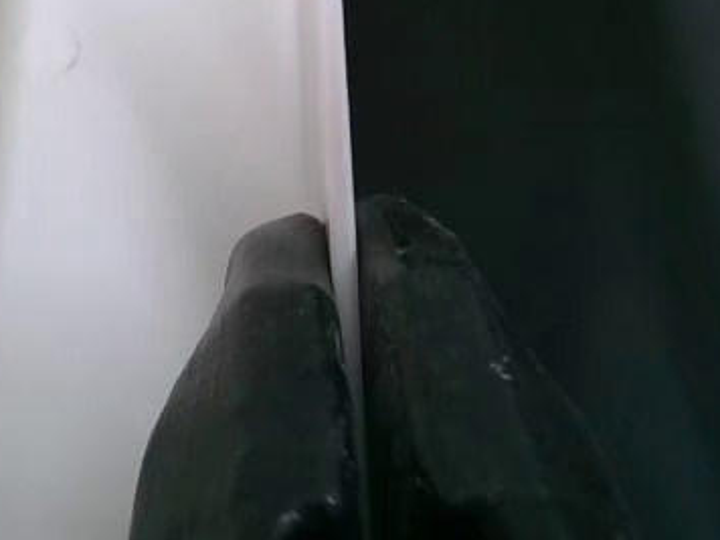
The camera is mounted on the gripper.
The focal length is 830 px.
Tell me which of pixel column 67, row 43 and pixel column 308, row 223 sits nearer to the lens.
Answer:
pixel column 308, row 223
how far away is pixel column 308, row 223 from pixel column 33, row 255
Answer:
6.9 cm
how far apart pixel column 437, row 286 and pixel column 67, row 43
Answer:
10.4 cm
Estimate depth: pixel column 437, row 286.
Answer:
7.5 cm
